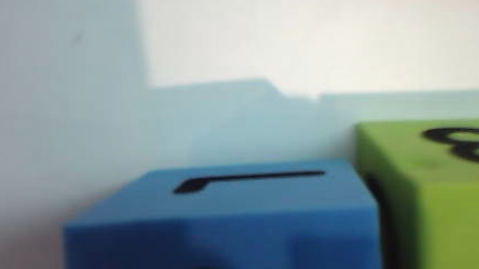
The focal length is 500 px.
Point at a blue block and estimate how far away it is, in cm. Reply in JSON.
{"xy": [242, 261], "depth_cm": 7.3}
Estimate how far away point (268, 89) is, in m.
0.136
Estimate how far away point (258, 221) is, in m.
0.073
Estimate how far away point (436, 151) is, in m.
0.111
